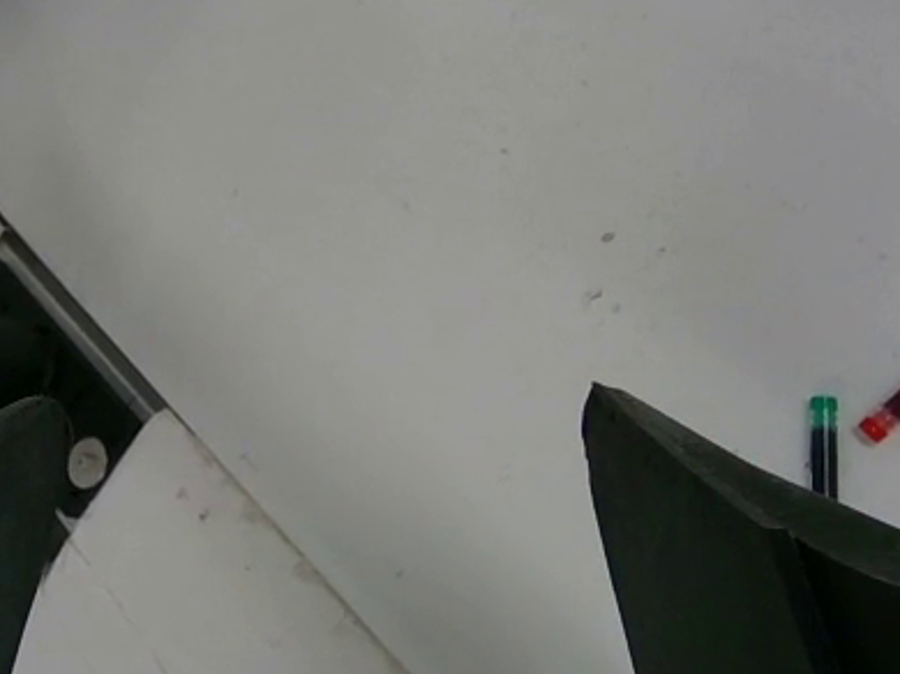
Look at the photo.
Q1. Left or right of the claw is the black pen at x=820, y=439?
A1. Looks like right.

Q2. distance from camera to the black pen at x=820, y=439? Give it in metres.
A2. Its depth is about 0.337 m.

